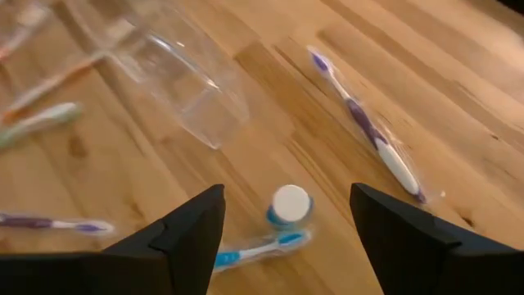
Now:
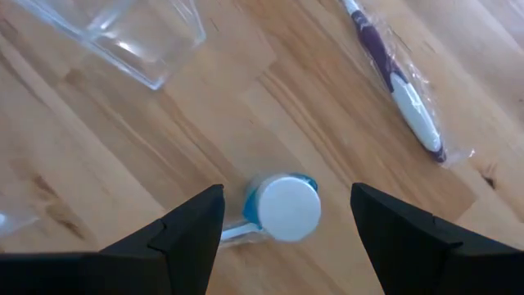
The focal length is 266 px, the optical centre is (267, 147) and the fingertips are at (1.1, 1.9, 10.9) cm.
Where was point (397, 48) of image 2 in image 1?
[380, 122]
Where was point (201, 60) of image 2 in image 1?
[246, 131]
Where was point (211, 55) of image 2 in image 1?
[252, 128]
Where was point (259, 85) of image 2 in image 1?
[283, 147]
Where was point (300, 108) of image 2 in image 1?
[311, 162]
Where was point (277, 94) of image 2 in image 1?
[295, 153]
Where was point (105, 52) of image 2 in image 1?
[186, 125]
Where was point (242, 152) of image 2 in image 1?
[271, 193]
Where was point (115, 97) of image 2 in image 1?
[189, 153]
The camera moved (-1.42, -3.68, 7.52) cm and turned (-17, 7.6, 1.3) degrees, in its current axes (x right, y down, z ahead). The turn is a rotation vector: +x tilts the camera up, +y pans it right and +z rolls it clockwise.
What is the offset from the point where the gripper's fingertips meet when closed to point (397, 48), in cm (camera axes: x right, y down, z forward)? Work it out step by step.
In image 1: (380, 122)
Lens distortion: small
With the camera's turn undone = (380, 122) rotated by (17, -7.6, -1.3) degrees = (345, 38)
Shift in x = 345 - 397 = -52 px
Pixels from centre = 345 - 267 = 78 px
Depth = (focal length * move right - pixels from centre * move ahead) / shift = (266 * (-1.42) - 78 * 7.52) / (-52) = (-377.72 - 586.56) / (-52) = -964.28 / (-52) = 18.5 cm
Right of the camera = (x - centre x) * depth / focal length = (397 - 267) * 18.5 / 266 = 9.0 cm
Down from the camera = (y - centre y) * depth / focal length = (48 - 147) * 18.5 / 266 = -6.9 cm
From the fingertips = (right, down, depth) - fingertips = (9.0, -6.9, 18.5) - (1.1, 1.9, 10.9) = (7.9, -8.8, 7.6) cm
Between the fingers? no
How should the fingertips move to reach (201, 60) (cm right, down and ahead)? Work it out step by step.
In image 1: (246, 131)
Lens distortion: small
With the camera's turn undone = (246, 131) rotated by (17, -7.6, -1.3) degrees = (206, 47)
Shift in y = 47 - 60 = -13 px
Pixels from centre = 47 - 147 = -100 px
Depth = (focal length * move down - pixels from centre * move ahead) / shift = (266 * (-3.68) - (-100) * 7.52) / (-13) = (-978.88 - (-752)) / (-13) = -226.88 / (-13) = 17.5 cm
Right of the camera = (x - centre x) * depth / focal length = (201 - 267) * 17.5 / 266 = -4.3 cm
Down from the camera = (y - centre y) * depth / focal length = (60 - 147) * 17.5 / 266 = -5.7 cm
From the fingertips = (right, down, depth) - fingertips = (-4.3, -5.7, 17.5) - (1.1, 1.9, 10.9) = (-5.4, -7.6, 6.6) cm
Between the fingers? no
